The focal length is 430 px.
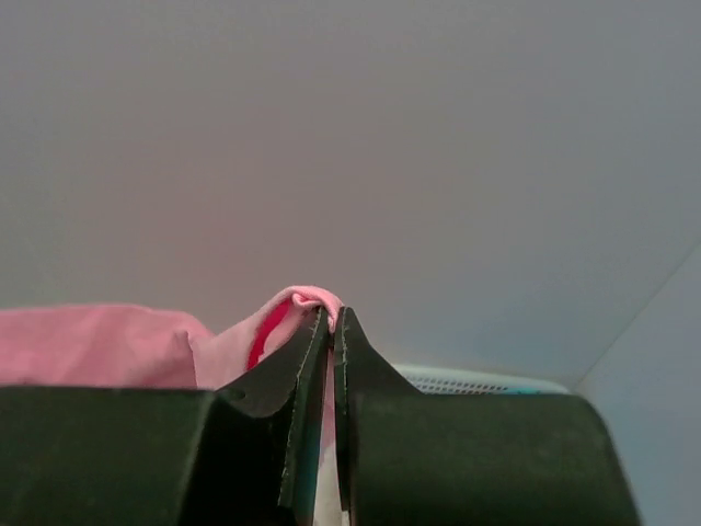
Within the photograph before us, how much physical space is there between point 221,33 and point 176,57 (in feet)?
0.17

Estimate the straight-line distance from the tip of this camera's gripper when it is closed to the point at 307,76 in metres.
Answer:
0.32

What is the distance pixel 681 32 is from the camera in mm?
351

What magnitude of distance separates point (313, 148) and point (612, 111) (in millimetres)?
288

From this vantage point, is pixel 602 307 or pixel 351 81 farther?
pixel 602 307

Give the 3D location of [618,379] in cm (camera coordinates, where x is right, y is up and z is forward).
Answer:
(37.1, -15.3, 58.8)

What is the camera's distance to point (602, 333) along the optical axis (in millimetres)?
602

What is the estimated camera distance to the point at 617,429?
0.58m

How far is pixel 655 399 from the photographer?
0.52 m

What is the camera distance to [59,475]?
0.097ft

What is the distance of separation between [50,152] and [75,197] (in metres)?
0.06

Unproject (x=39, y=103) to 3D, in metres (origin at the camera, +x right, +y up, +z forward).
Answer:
(-0.315, 0.168, 0.430)

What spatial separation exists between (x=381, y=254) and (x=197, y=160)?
0.24 m

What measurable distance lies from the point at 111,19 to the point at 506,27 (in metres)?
0.34

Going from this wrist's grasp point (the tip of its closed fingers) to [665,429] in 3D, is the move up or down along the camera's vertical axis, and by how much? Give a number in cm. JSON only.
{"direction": "down", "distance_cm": 17.0}

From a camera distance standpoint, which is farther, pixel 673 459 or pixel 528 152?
pixel 673 459

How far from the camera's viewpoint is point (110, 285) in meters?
0.61

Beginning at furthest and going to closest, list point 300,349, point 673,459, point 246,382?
1. point 673,459
2. point 300,349
3. point 246,382

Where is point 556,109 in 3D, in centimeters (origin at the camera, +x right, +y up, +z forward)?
(19.4, 15.1, 40.0)

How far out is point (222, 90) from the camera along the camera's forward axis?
16.10 inches

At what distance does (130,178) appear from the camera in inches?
19.07

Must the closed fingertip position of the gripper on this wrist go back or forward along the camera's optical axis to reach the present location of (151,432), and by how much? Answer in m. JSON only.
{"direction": "back", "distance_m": 0.118}

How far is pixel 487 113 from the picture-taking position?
408 mm

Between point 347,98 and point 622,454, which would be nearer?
point 347,98

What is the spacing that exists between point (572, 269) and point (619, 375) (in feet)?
0.61

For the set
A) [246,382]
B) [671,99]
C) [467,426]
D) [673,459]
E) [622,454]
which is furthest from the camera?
[622,454]

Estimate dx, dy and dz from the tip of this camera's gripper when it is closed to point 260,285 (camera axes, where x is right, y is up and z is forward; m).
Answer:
(-0.118, -0.005, 0.440)
